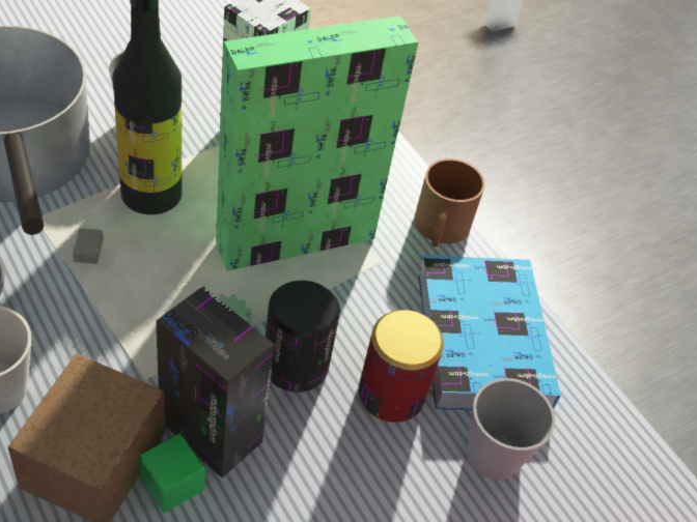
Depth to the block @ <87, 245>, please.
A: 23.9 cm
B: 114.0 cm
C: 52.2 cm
B: 114.0 cm

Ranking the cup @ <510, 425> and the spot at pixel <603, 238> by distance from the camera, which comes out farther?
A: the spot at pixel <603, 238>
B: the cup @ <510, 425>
A: the spot at pixel <603, 238>

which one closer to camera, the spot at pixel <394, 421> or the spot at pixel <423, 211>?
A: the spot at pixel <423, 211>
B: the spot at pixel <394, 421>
B: the spot at pixel <394, 421>

